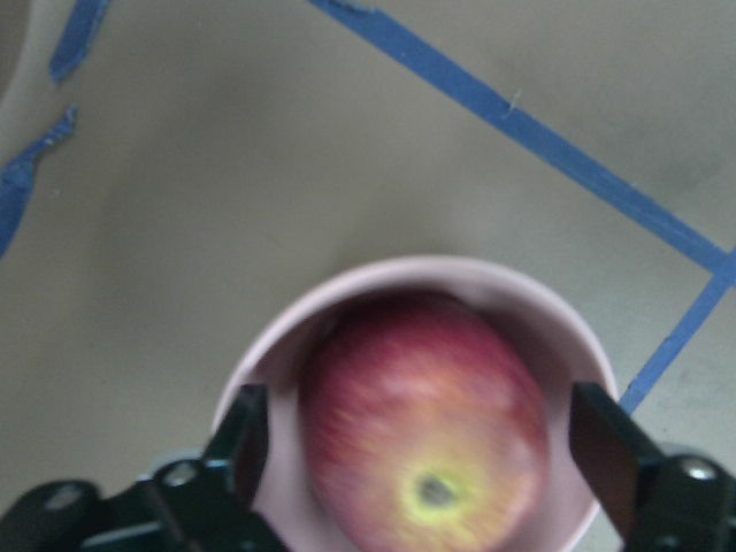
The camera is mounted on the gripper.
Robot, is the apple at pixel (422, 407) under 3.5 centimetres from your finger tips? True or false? True.
